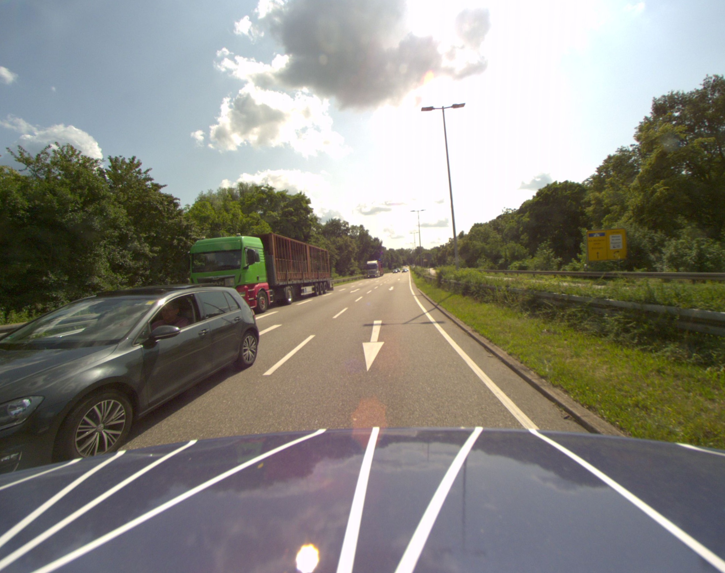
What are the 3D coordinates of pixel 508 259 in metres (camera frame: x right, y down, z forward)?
(24.15, -4.39, 48.80)

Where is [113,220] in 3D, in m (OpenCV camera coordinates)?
(-10.84, -2.88, 13.78)

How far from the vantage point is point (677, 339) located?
3.97m

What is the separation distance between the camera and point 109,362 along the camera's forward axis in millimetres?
3049

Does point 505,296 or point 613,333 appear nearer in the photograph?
point 613,333

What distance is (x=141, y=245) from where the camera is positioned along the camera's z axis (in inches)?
681

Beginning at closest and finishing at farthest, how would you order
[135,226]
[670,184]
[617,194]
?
[135,226], [670,184], [617,194]

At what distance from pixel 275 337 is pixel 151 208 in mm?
17046

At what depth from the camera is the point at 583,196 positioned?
5279 cm

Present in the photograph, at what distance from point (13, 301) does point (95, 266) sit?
463cm

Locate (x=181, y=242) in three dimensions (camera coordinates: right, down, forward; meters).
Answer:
(-10.57, -2.63, 18.38)

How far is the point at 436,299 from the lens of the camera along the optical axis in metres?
14.3

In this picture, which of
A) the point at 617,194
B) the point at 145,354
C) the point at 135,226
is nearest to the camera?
the point at 145,354

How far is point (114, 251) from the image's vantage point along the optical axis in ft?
50.4

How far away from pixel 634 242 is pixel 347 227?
59.0m

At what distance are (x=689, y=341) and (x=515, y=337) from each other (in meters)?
2.66

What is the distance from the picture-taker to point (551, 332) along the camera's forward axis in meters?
6.12

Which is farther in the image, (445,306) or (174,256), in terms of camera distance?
(174,256)

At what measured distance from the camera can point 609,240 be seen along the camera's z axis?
20.8 meters

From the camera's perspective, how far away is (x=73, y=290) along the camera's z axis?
12.9 metres

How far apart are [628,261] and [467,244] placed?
2181 inches

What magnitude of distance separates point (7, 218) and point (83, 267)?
3007 mm

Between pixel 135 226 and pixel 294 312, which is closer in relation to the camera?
pixel 294 312
